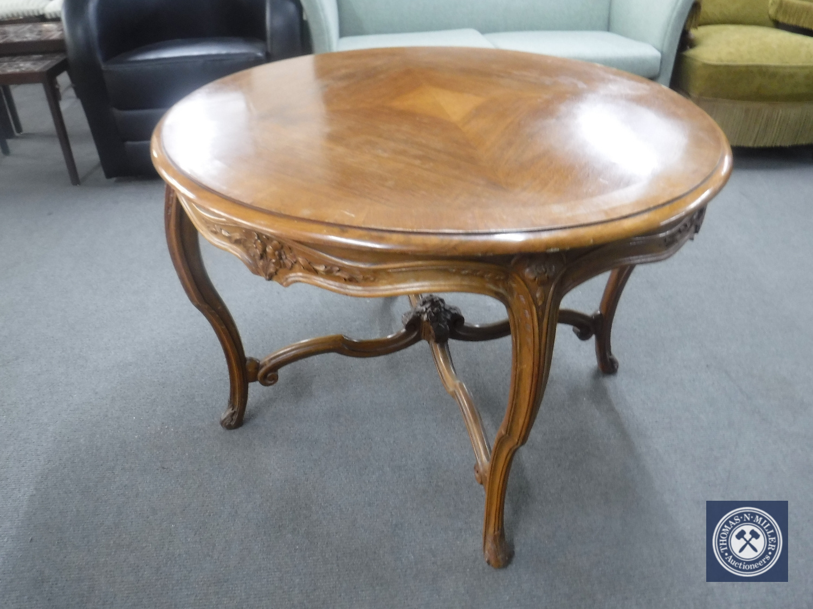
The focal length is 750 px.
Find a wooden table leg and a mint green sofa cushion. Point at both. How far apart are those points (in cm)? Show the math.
Wooden table leg: at (520, 404), depth: about 133.5 cm
Mint green sofa cushion: at (585, 48), depth: about 309.9 cm
Difference across the image: about 134.2 cm
Depth difference = 309.9 - 133.5 = 176.4 cm
Straight-line distance = sqrt(difference across the image^2 + depth difference^2) = sqrt(134.2^2 + 176.4^2) = 221.6 cm
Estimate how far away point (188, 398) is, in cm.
197.2
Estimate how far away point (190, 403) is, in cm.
195.8
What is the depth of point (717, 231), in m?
2.742
